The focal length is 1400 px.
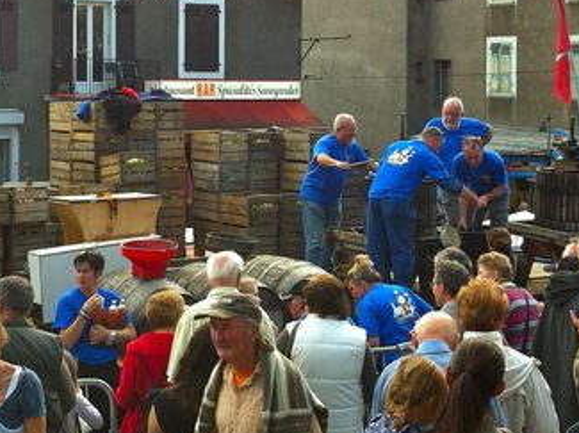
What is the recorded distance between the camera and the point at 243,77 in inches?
1324

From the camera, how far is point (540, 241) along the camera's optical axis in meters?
14.7

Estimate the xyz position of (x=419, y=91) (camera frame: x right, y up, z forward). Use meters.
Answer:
(4.35, 4.17, 46.94)

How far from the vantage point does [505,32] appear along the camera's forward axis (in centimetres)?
4420

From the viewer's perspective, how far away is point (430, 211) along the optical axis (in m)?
14.1

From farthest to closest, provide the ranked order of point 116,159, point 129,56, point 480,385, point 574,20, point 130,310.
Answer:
point 574,20 → point 129,56 → point 116,159 → point 130,310 → point 480,385

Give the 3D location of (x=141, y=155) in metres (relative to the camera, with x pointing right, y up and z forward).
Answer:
(-1.99, 0.81, 18.81)

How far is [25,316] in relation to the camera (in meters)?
6.93

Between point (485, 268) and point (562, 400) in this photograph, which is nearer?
point (562, 400)

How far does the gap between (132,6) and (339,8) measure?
18135 millimetres

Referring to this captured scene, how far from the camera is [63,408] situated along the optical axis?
6868 mm

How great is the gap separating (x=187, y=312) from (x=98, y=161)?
13.1 m

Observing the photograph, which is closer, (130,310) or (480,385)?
(480,385)

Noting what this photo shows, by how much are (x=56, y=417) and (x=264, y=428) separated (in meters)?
1.49

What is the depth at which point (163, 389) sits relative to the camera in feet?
22.0

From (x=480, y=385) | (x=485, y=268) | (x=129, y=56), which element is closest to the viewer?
(x=480, y=385)

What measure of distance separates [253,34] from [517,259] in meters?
21.4

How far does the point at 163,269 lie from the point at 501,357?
197 inches

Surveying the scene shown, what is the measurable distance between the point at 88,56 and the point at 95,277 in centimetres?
2250

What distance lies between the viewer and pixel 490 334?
6.22m

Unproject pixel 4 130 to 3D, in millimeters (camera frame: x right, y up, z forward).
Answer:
(-6152, 1841, 30135)

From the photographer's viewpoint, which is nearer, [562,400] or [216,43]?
[562,400]

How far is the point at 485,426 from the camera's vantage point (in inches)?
207
